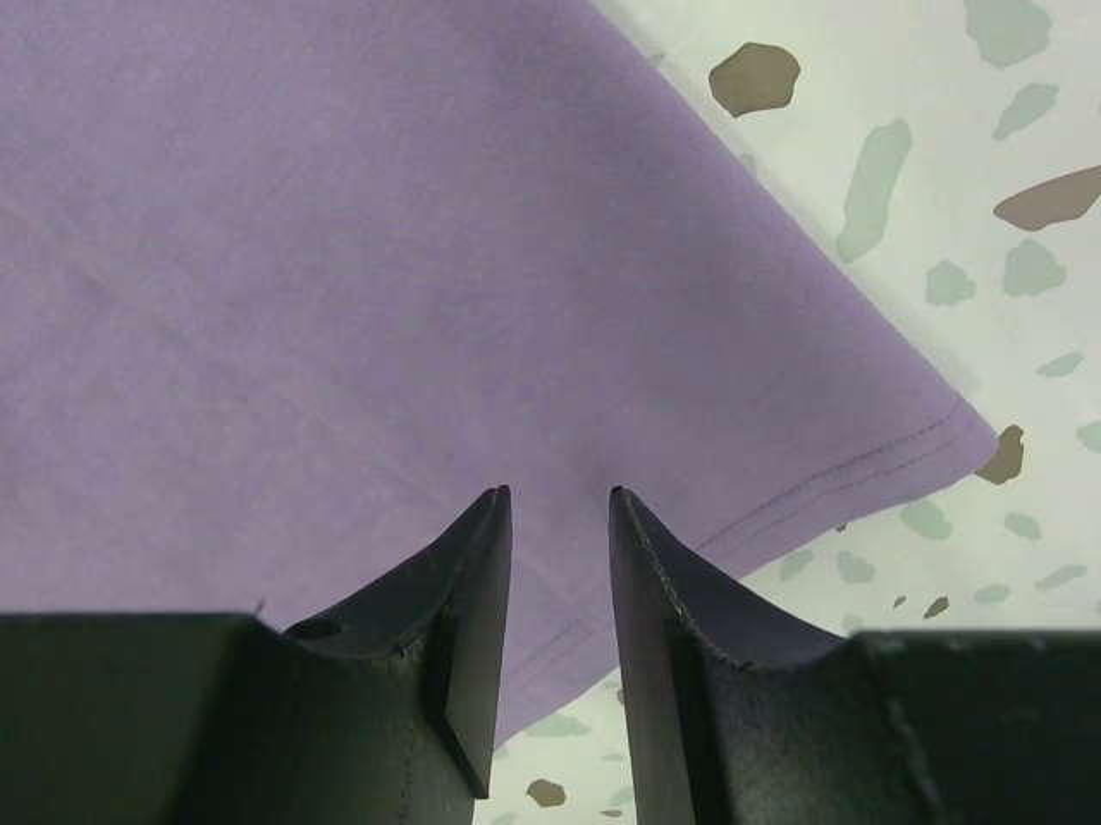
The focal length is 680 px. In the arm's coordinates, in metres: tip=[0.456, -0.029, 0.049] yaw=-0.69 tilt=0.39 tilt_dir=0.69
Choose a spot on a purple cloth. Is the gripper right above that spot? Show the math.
Purple cloth: pixel (353, 265)
Spot straight below the gripper: (548, 424)
Offset right in the picture ≈ -0.046 m
Offset up in the picture ≈ 0.044 m
Picture right, in the arm's axes = (cos(yaw), sin(yaw)) = (cos(-0.69), sin(-0.69)) = (0.771, -0.637)
Picture up, in the arm's axes = (-sin(yaw), cos(yaw)) = (0.637, 0.771)
Move = offset right * picture right + offset up * picture up = -0.046 * (0.771, -0.637) + 0.044 * (0.637, 0.771) = (-0.007, 0.063) m
Goal = tip + move = (0.456, -0.029) + (-0.007, 0.063) = (0.449, 0.034) m
Distance to move = sqrt((-0.007)^2 + 0.063^2) = 0.063 m
Lined up (within 0.02 m)? 0.063 >= 0.02, so no
